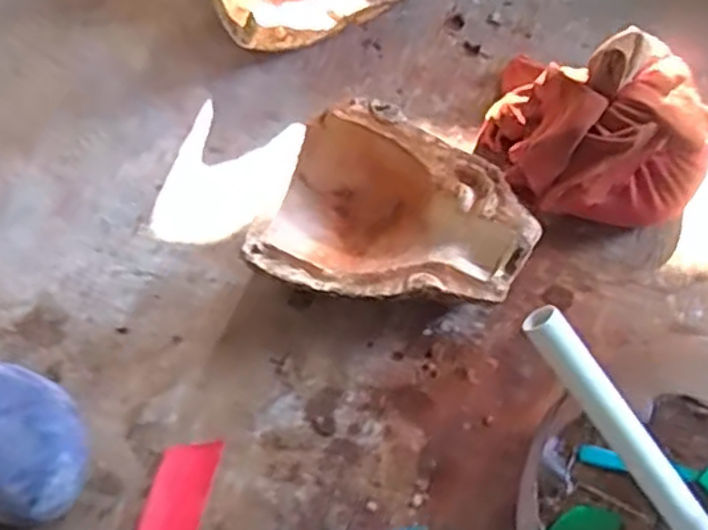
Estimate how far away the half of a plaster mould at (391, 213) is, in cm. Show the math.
Opposite edges: (292, 171), (508, 293)
True size ≈ 21.9 cm
Size in pixels = √((508 - 292)² + (293 - 171)²) = 248 px
Focal length ≈ 820 px
Depth = focal length · true size / size in pixels = 820 · 21.9 / 248 = 72.4 cm
